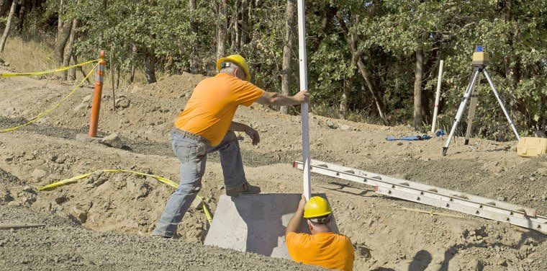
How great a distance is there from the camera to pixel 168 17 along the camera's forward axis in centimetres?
2003

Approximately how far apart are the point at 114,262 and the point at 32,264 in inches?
21.6

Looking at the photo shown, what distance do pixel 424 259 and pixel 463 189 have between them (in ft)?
10.6

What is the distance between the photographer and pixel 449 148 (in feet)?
43.1

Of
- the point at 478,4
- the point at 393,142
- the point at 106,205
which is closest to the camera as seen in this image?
the point at 106,205

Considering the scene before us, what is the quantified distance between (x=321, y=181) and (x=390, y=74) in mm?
13570

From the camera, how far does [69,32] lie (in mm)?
23969

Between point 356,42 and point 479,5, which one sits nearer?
point 479,5

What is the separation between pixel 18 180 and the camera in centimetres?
879

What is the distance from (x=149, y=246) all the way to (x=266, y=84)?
16.6 meters

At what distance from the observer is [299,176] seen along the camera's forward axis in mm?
10781

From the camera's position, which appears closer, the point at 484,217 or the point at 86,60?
the point at 484,217

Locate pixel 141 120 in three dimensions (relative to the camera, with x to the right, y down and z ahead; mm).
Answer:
(-2642, -310, 15102)

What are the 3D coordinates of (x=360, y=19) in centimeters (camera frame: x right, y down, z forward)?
(251, -337, 2188)

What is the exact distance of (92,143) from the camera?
470 inches

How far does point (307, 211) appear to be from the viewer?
696cm

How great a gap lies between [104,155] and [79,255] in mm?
5062

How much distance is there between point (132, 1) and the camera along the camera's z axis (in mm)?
21438

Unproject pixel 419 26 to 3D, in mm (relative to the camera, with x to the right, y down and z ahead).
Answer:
(3509, -2625, 18172)

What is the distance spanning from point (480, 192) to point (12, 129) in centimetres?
767

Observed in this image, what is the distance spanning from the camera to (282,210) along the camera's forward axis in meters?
7.67

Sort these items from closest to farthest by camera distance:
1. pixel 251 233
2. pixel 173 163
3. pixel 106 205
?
1. pixel 251 233
2. pixel 106 205
3. pixel 173 163

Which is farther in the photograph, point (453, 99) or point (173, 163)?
point (453, 99)
